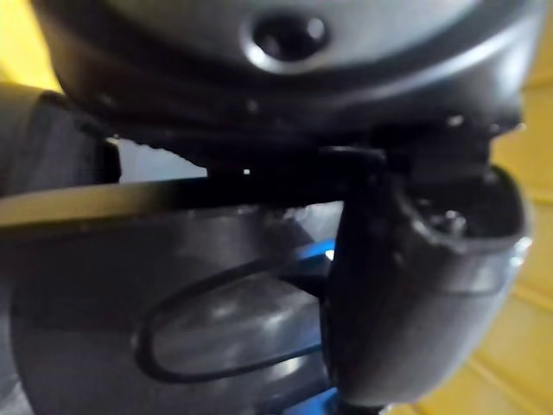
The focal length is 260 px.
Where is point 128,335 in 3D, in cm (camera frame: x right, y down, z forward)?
(-4.8, 3.3, 7.7)

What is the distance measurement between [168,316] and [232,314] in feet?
0.062

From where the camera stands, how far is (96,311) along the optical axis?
7.2 cm

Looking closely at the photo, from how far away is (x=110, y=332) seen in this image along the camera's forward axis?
0.075 m

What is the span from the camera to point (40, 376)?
0.229 feet

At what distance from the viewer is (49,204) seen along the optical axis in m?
0.066

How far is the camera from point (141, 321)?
0.252 feet

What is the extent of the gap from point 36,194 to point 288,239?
0.233 feet

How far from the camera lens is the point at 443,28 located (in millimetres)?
41

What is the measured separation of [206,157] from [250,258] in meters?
0.033

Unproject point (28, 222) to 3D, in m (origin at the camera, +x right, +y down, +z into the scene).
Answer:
(-0.061, 0.000, 0.060)

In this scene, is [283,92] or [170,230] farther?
[170,230]

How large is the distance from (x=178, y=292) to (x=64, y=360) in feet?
0.114

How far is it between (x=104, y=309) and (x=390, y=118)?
87 mm

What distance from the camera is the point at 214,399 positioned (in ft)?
0.313

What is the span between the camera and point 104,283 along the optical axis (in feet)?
0.231

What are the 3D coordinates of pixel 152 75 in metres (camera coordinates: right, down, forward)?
(-0.025, -0.027, 0.047)

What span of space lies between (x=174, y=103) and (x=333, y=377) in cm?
8.1

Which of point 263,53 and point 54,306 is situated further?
point 54,306

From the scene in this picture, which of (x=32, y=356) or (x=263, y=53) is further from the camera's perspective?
(x=32, y=356)

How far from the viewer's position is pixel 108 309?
0.238 ft
